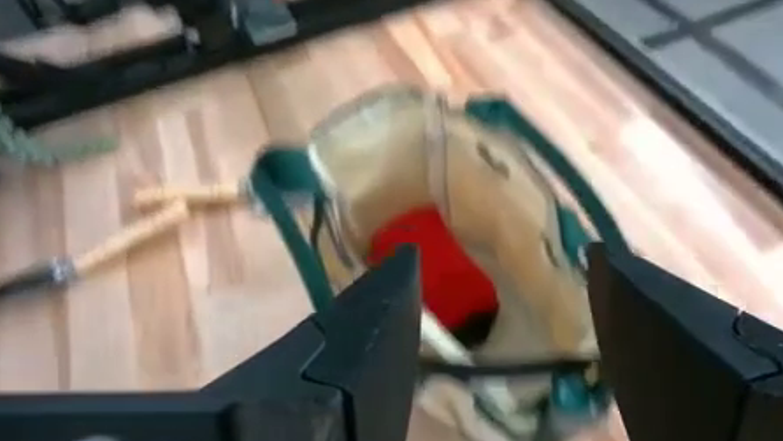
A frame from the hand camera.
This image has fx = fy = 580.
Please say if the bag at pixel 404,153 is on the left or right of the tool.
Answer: left
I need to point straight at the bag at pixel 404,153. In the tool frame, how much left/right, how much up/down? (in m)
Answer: 0.048 left / 0.062 down
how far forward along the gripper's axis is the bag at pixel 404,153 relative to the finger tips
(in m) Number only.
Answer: 0.258
